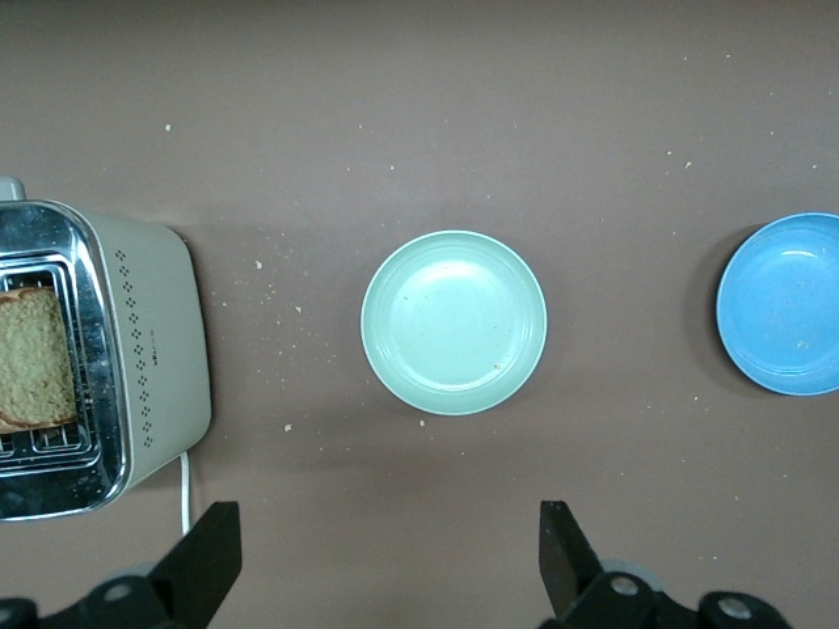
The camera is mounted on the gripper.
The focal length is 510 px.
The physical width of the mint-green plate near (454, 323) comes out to 7.8 inches.
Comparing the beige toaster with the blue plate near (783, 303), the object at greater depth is the blue plate.
